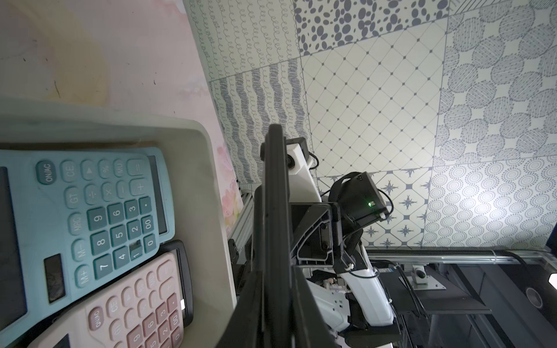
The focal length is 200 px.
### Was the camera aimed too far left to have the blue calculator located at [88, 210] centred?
no

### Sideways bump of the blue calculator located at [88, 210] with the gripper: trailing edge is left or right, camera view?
right

